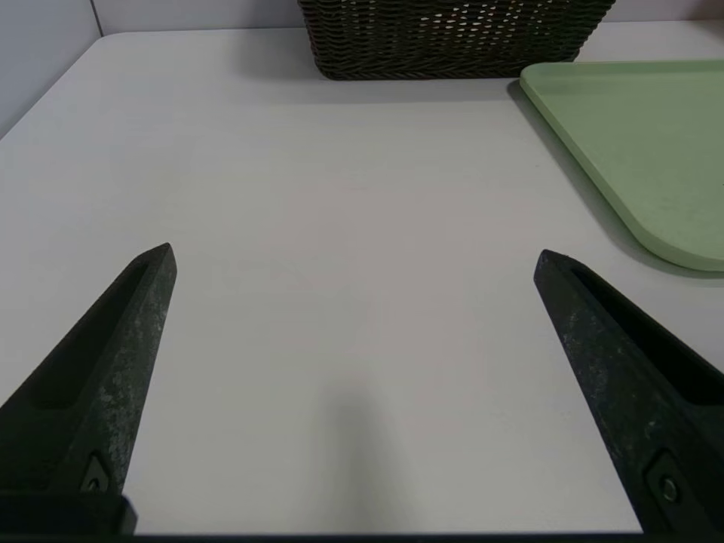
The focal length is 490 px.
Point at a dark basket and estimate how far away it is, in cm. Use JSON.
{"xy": [380, 38], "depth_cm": 41.4}
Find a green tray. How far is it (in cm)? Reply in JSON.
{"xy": [678, 130], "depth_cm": 35.7}
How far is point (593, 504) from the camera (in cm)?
16.8
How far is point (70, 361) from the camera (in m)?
0.081
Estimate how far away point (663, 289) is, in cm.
24.2
